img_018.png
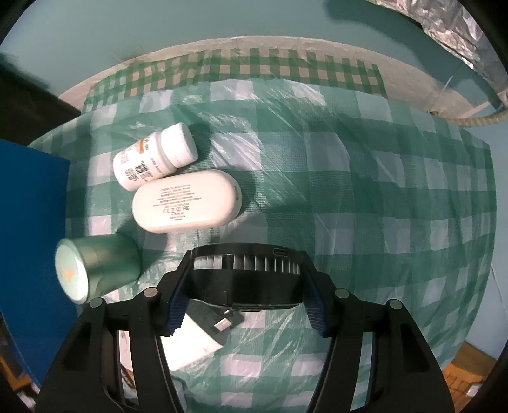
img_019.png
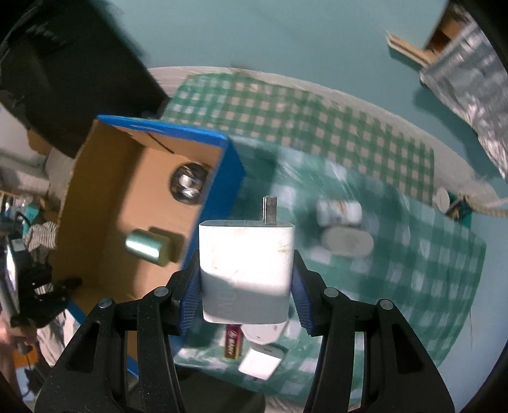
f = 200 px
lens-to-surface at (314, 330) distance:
2.4 in
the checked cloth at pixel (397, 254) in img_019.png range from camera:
8.6 in
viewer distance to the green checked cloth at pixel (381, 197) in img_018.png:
4.8 in
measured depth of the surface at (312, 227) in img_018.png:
5.0 in
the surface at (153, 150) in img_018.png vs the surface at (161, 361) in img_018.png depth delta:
2.6 in
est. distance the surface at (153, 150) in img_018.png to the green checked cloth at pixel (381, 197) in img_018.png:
6.4 in
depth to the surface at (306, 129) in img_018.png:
5.1 in
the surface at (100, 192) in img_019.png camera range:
10.2 in
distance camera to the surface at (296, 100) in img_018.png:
5.1 in
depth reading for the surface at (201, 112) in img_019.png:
27.0 in
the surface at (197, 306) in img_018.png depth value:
4.6 in
